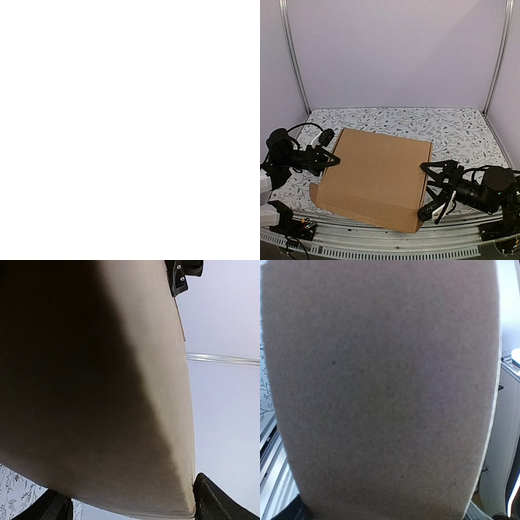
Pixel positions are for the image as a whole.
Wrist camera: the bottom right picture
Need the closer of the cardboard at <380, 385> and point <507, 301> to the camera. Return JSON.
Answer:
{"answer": "cardboard at <380, 385>"}
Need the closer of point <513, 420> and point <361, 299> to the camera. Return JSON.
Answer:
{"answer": "point <361, 299>"}
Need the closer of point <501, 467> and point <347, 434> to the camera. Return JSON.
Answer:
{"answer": "point <347, 434>"}
